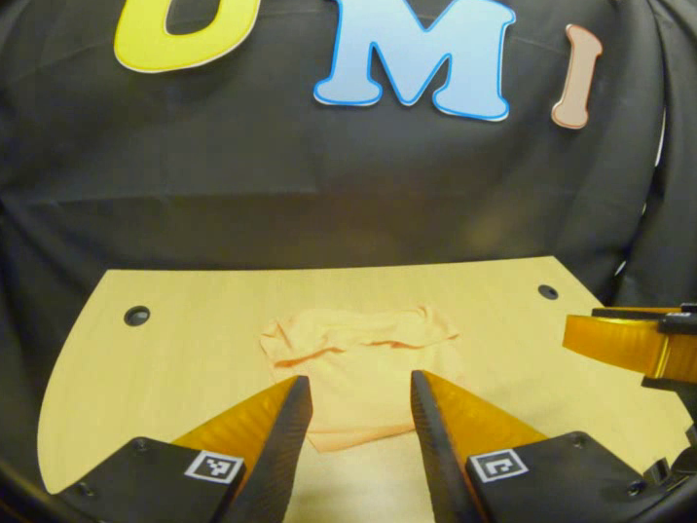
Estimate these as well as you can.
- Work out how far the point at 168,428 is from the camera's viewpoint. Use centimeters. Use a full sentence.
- Relative to the camera, the point at 168,428 sits at a depth of 19.8cm.
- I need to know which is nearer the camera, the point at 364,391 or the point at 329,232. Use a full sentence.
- Comparing how far the point at 364,391 and the point at 329,232 are from the camera, the nearer is the point at 364,391.
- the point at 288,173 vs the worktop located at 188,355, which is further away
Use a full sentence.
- Of the point at 288,173 and the worktop located at 188,355, the one with the larger depth is the point at 288,173.
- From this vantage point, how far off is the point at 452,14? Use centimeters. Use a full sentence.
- The point at 452,14 lies at roughly 20.5cm from the camera.
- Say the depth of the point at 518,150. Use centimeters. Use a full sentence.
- From the viewpoint of this photo, the point at 518,150 is 31.5cm away.
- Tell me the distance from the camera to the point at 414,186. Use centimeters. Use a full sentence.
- Seen from the camera, the point at 414,186 lies at a depth of 33.8cm.
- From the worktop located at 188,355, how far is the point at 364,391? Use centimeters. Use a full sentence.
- The worktop located at 188,355 and the point at 364,391 are 17.3cm apart.
